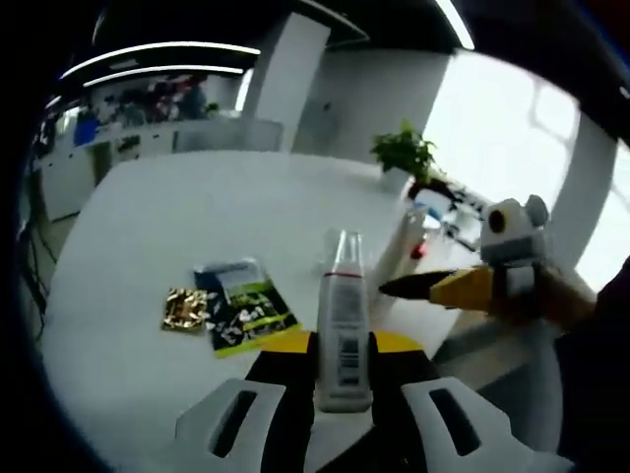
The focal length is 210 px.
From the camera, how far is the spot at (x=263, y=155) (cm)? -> 98.8 cm.
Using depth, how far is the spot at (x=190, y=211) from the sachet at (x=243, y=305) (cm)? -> 29.5 cm.
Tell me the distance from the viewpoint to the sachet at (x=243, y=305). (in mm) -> 253 mm.
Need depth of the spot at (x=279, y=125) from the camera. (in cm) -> 174.7 cm.
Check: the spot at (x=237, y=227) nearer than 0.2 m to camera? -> No.
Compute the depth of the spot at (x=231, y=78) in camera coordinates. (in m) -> 3.269 m.
